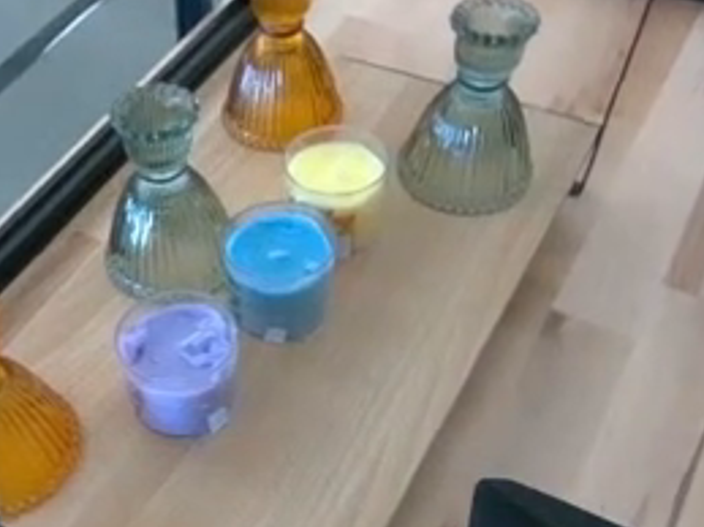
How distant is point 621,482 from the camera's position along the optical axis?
1.398ft

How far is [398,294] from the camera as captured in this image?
17.24 inches

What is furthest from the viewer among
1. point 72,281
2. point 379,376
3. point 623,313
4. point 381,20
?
point 381,20

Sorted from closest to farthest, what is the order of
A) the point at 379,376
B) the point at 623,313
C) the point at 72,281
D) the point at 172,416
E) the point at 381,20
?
1. the point at 172,416
2. the point at 379,376
3. the point at 72,281
4. the point at 623,313
5. the point at 381,20

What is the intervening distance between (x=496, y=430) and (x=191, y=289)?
0.16 metres

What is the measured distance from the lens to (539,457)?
432mm

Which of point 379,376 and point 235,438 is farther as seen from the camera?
point 379,376

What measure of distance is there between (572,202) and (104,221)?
0.27m

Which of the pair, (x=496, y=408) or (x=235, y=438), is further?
(x=496, y=408)

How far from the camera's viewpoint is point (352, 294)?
0.44m

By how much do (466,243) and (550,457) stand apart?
11.2cm

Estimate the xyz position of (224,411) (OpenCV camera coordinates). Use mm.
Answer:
(-55, 64, 375)

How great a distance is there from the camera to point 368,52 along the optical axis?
2.144 feet

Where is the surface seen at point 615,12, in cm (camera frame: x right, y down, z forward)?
(17.6, -17.2, 68.9)

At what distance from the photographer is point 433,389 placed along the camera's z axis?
1.314ft

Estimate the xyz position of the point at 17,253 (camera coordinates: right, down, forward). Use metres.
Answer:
(-0.194, -0.007, 0.491)

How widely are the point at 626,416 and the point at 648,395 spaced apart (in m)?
0.02

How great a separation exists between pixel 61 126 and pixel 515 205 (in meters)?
1.63

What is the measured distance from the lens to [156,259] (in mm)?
419

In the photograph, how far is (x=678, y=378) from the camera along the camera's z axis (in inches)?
18.48

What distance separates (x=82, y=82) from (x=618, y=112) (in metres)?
1.66

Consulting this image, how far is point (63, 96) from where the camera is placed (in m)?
2.00
